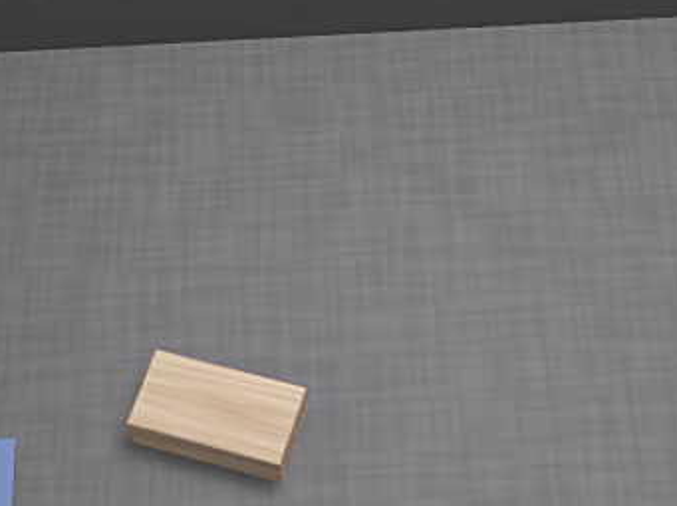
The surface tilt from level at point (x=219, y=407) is 0°.
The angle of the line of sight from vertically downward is 32°.
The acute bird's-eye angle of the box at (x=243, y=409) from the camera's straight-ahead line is 71°.
